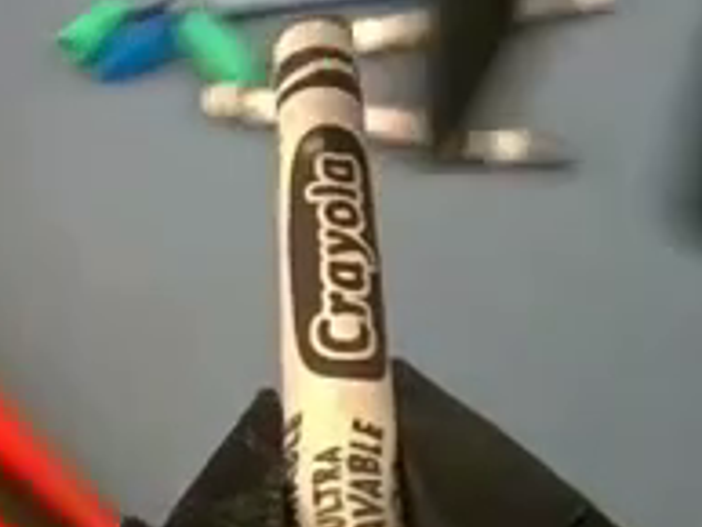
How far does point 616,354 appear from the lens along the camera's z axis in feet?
0.895

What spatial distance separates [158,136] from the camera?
302 millimetres

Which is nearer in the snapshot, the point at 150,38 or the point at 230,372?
the point at 230,372

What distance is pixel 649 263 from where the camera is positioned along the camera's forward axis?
0.922 feet

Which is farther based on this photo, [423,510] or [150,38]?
[150,38]

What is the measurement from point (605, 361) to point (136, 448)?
10.6cm

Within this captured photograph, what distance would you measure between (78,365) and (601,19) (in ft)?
0.513

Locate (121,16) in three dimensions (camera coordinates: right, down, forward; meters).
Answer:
(-0.062, -0.067, 0.310)

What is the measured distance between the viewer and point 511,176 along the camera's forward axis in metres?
0.291

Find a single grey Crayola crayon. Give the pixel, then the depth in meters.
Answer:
(329, 423), 0.090 meters

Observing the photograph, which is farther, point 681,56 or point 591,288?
point 681,56

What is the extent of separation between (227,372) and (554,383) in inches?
2.87

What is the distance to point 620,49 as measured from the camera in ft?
0.996

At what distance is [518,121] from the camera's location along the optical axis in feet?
0.973

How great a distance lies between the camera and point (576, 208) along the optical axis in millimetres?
287

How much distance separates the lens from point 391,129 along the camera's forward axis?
0.962 ft

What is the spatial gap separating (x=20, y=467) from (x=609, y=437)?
0.411 ft

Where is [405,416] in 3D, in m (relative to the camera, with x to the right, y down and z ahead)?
(0.004, 0.012, 0.094)
